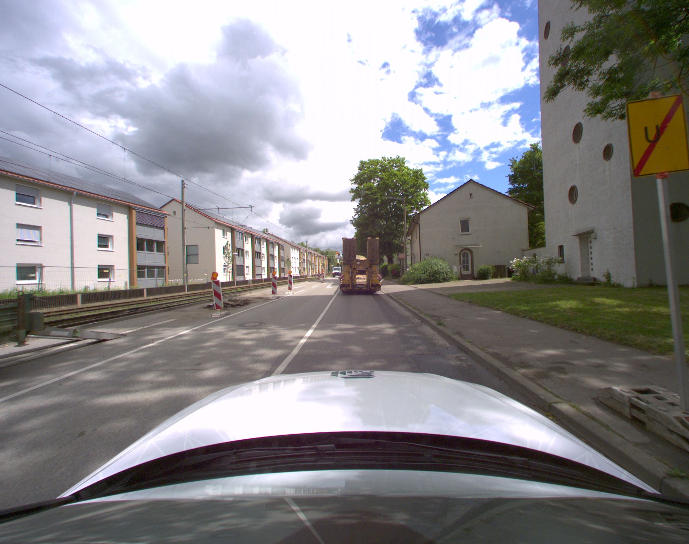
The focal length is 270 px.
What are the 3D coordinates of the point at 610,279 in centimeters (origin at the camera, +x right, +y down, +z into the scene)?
(1175, 31, 1157)

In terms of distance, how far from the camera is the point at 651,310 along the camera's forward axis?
5785 mm

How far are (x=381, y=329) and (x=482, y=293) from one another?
24.6 ft

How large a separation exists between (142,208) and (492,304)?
101 ft

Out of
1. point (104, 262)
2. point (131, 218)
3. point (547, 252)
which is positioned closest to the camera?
point (547, 252)

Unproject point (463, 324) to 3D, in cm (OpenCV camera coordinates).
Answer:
(294, 128, 654)

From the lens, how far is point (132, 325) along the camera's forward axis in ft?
26.6

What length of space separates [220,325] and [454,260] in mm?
20979

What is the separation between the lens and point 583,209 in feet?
44.5

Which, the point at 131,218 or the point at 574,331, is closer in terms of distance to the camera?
the point at 574,331

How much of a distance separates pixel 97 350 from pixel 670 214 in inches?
714

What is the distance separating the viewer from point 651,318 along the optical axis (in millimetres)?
5342

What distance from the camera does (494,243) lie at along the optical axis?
23.1 metres

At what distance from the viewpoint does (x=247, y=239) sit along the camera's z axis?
152ft

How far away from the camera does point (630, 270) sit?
1033cm

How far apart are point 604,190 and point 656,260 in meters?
3.65

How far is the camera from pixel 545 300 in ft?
26.9

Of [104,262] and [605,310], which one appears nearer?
[605,310]

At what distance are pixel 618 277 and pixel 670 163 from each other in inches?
499

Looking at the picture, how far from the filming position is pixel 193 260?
2505 centimetres

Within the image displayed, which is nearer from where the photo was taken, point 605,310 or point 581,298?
point 605,310

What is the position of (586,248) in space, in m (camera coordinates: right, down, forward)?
(12.75, -1.23, 13.80)

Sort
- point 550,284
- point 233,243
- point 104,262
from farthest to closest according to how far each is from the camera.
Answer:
point 233,243
point 104,262
point 550,284
